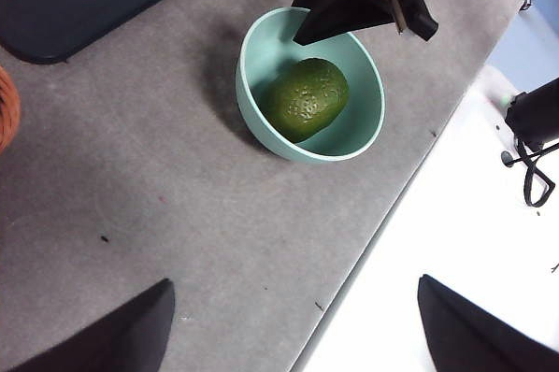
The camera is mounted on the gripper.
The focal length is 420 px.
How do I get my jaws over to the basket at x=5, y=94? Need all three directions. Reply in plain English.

In the tool frame, the basket is offset from the fingertips by 14.6 centimeters left, 4.0 centimeters up and 10.8 centimeters forward.

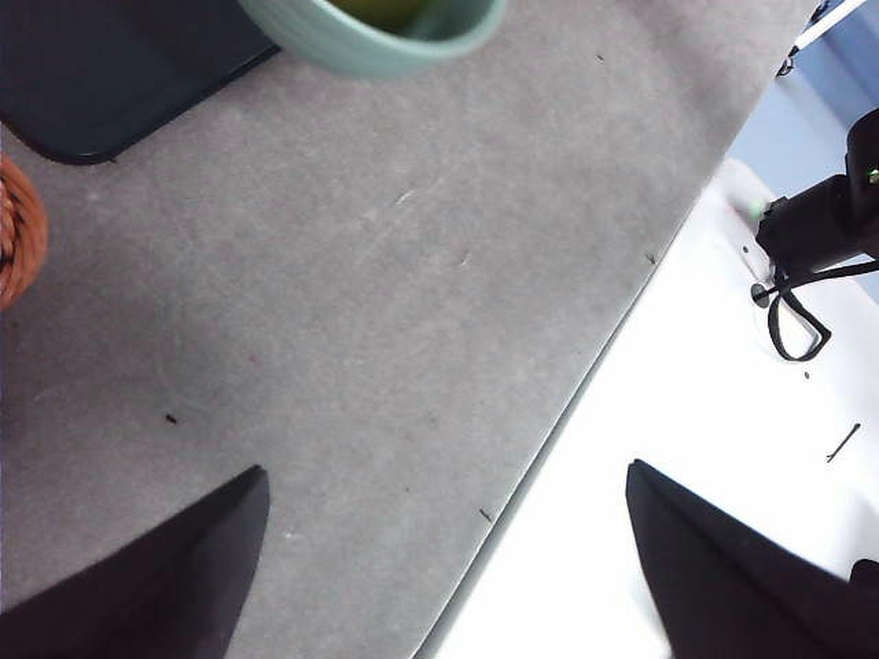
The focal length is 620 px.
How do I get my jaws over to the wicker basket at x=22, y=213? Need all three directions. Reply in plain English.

In the tool frame, the wicker basket is offset from the fingertips by 14.5 centimeters left, 3.4 centimeters up and 10.7 centimeters forward.

